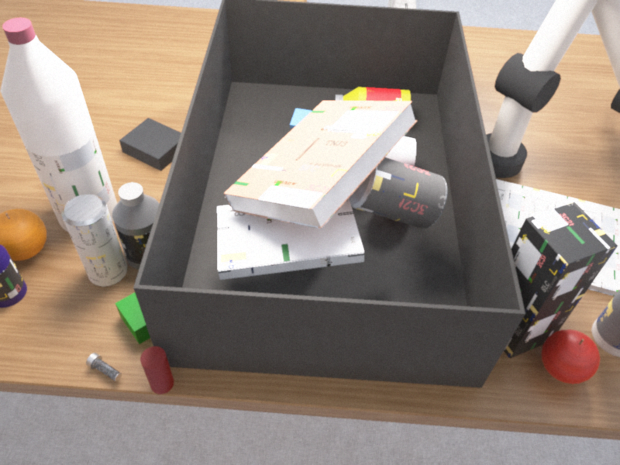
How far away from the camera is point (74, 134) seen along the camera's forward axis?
72.9 centimetres

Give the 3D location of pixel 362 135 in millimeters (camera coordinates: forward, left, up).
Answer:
(712, -64, 120)

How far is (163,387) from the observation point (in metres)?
0.686

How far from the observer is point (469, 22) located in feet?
8.649

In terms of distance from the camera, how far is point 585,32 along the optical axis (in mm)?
2611

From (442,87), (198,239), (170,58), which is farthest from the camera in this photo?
(170,58)

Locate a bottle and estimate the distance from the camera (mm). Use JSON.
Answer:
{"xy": [134, 221], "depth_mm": 745}

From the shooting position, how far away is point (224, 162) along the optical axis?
37.77 inches

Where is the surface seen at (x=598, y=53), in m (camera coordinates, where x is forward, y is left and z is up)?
(1.220, -0.609, 0.378)

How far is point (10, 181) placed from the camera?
0.918 meters

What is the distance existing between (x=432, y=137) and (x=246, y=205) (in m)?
0.444

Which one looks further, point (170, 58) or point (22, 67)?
point (170, 58)

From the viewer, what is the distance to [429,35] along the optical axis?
1008 mm

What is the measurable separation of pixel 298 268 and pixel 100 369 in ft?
0.891

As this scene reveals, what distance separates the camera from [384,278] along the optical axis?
2.680 feet

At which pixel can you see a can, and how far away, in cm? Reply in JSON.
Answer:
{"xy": [402, 194], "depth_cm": 71.8}

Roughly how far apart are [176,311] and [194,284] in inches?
7.10

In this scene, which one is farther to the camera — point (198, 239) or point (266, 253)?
point (198, 239)

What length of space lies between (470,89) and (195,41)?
24.08 inches
